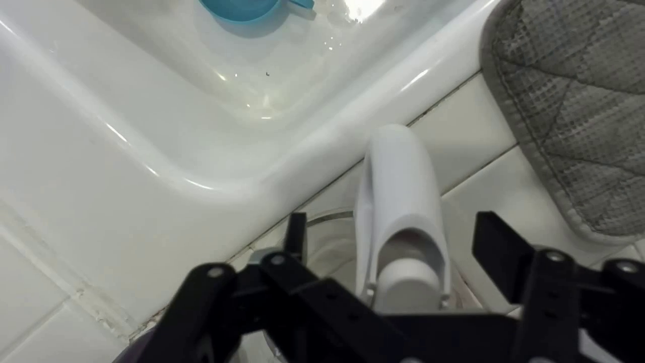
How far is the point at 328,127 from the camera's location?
10.14 inches

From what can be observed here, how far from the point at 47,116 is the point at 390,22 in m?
0.323

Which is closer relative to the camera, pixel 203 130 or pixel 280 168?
pixel 280 168

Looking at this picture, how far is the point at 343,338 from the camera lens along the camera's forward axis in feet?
0.260

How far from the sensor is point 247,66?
0.424 metres

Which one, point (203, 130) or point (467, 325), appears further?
point (203, 130)

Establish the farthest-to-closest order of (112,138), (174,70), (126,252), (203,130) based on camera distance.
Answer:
(174,70), (203,130), (126,252), (112,138)

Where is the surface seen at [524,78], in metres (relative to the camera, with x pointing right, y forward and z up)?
(0.122, 0.226, 0.065)

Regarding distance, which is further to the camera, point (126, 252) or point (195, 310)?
point (126, 252)

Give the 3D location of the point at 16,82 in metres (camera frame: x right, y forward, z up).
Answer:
(-0.213, 0.256, 0.070)

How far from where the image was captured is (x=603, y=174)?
240mm

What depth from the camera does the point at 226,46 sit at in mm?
419

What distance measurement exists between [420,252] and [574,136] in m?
0.157

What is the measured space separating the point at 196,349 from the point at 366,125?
0.193m

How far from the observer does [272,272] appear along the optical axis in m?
0.112

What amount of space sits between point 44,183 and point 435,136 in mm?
288

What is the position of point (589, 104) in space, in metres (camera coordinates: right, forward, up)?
(0.162, 0.227, 0.049)

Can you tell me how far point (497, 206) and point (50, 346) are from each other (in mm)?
333

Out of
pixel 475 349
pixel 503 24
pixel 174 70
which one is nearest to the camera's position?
pixel 475 349

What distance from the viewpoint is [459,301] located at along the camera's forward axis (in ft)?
0.934

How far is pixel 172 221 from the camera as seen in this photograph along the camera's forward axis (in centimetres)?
28.1

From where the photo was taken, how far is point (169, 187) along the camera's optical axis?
0.275 metres

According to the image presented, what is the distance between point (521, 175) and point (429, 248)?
0.482 feet
